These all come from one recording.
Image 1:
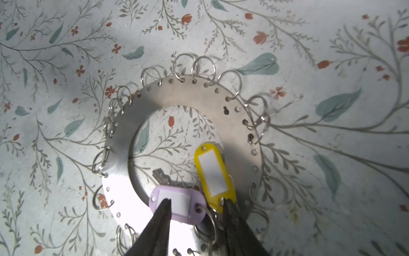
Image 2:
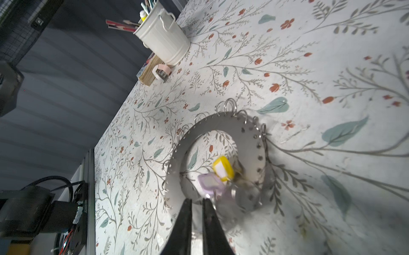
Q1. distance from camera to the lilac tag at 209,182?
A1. Roughly 5.8 inches.

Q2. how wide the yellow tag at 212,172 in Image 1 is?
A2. 0.9 inches wide.

